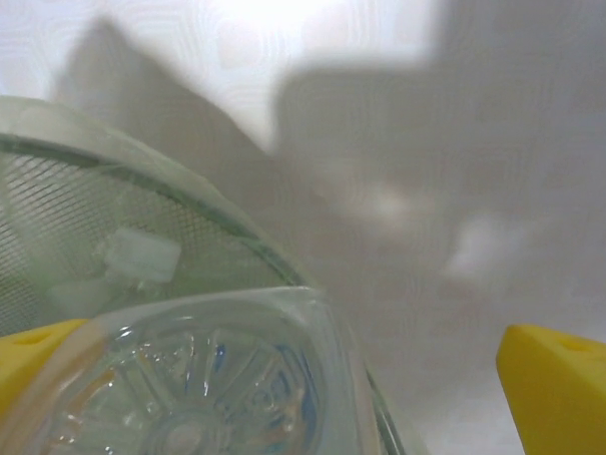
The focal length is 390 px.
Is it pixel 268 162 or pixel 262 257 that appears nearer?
pixel 262 257

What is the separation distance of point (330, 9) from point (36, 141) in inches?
5.80

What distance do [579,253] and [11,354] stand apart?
309mm

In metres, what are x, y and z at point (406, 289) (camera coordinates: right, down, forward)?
(0.079, 0.047, 0.301)

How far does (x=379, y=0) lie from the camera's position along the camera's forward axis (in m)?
0.19

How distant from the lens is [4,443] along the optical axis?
0.215ft

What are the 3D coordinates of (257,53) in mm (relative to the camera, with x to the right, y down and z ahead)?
(-25, -95, 212)

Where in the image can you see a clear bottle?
(178, 403)

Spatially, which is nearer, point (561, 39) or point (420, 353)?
point (561, 39)

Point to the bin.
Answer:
(88, 212)

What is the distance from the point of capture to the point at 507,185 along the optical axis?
9.50 inches

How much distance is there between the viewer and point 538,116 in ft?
0.70

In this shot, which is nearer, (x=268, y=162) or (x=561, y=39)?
(x=561, y=39)

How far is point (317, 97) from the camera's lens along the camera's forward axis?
222 millimetres

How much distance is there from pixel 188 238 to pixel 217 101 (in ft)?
0.29

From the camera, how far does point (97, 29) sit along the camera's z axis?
0.700 feet

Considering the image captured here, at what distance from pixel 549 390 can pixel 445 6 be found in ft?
0.59

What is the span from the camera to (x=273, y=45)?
20.8 cm

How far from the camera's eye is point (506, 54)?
0.20 m
